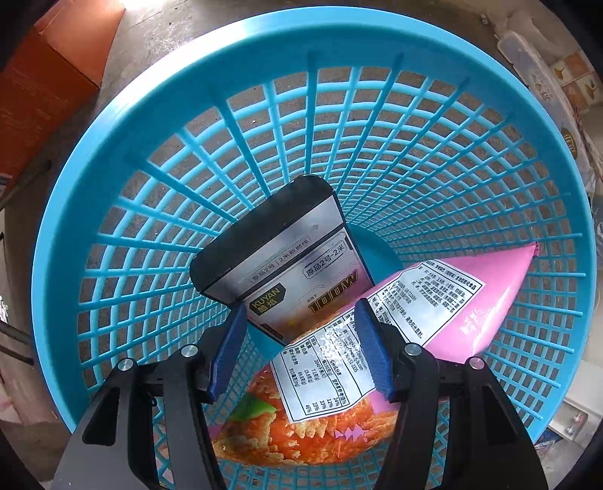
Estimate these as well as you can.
What distance is the spot at pixel (394, 340) from the camera at? Use inches. Roughly is fine.
Answer: ~3 inches
Quick one: the spot at pixel (149, 372) nearer the lens than the spot at pixel (306, 198)?
Answer: Yes
What's the camera-distance offset of the spot at pixel (228, 249) beyond the spot at pixel (391, 374)? Use inches. Roughly is fine.
Answer: ~2 inches
What depth would a depth sensor at the camera report for the spot at pixel (187, 362)? Use inches. Roughly is fine.
Answer: ~3 inches
Distance of the spot at pixel (381, 360) from the lens? Use inches. Roughly is fine.
Answer: ~3 inches
